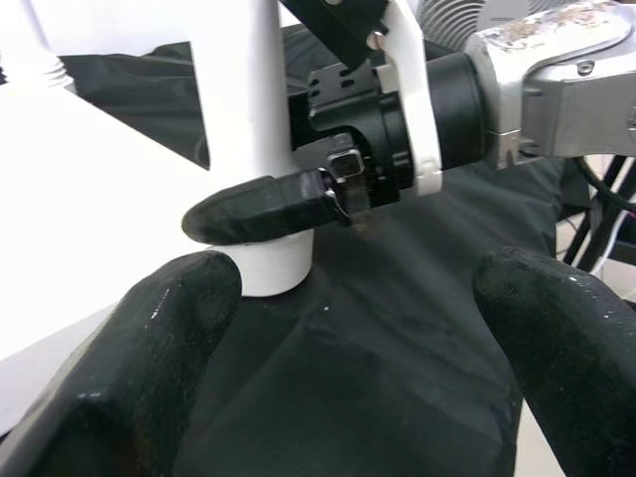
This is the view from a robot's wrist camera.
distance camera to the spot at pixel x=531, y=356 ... 0.08 m.
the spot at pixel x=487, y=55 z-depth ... 0.15 m.
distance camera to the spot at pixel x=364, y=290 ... 0.21 m.
